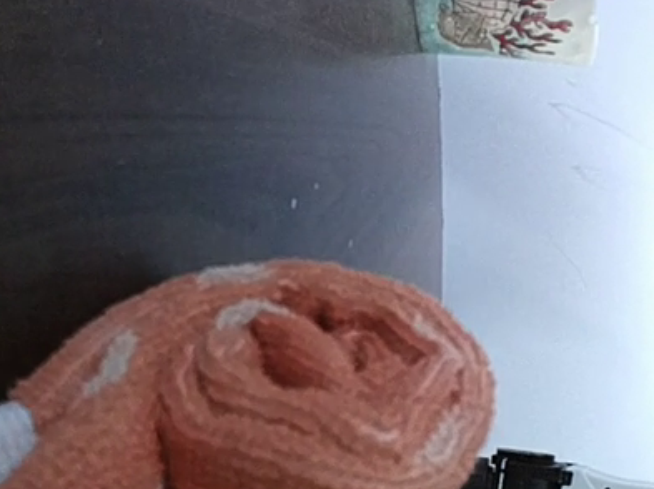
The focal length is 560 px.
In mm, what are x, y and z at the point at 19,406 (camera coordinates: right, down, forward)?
(-38, 19, 59)

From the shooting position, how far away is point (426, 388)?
72 mm

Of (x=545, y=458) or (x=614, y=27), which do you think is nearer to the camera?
(x=545, y=458)

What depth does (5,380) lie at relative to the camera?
61 mm

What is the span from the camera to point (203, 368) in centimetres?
6.5

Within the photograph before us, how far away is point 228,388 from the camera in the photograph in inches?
2.50

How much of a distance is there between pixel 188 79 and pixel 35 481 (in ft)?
0.267

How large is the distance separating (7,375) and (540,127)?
0.638m

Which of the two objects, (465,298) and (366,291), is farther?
(465,298)

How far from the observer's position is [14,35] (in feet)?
0.203

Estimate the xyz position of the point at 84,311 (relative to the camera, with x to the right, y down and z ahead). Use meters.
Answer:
(-0.036, 0.009, 0.077)

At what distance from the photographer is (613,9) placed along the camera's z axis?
560 millimetres

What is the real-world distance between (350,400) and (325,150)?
13.4cm

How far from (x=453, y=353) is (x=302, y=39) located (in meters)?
0.123

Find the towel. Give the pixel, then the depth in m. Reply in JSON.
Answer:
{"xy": [295, 414], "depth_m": 0.063}

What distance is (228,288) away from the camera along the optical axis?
0.082 metres

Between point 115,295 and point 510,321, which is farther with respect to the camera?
point 510,321

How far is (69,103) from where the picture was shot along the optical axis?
0.073 meters
